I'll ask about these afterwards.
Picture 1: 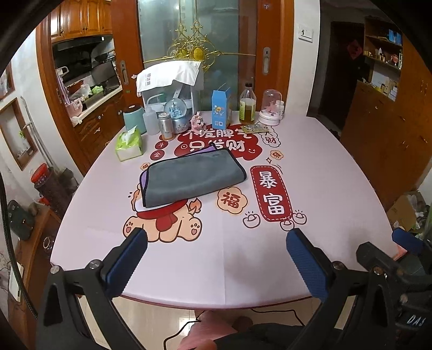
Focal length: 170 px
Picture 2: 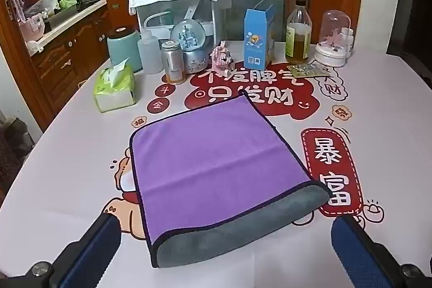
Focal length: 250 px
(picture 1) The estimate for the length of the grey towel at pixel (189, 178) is 0.305 meters.
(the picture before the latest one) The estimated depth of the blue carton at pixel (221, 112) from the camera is 0.650 meters.
